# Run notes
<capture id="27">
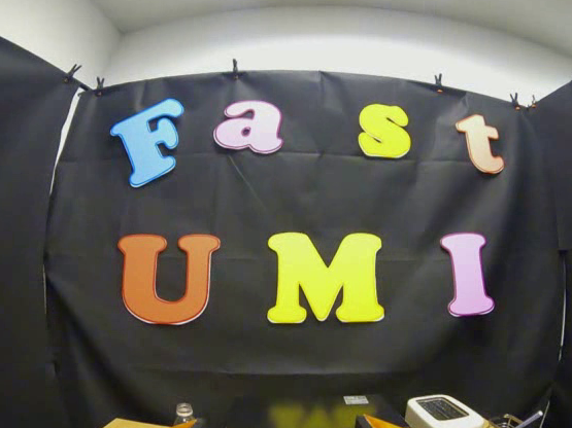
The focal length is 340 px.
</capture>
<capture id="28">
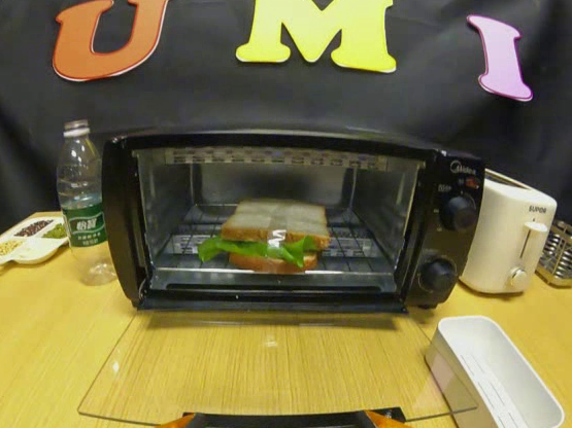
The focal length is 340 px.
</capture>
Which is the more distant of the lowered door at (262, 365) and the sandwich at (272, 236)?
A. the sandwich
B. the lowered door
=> A
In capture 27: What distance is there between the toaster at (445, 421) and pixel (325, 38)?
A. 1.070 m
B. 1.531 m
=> B
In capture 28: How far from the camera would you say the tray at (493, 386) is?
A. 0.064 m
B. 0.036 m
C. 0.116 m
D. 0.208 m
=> D
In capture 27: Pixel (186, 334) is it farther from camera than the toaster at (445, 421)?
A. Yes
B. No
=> A
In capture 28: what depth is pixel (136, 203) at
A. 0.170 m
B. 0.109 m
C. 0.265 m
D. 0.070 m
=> C
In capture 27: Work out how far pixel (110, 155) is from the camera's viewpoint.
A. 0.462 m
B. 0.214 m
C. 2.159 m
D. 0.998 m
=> D
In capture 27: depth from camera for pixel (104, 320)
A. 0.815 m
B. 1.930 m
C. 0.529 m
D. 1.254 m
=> A
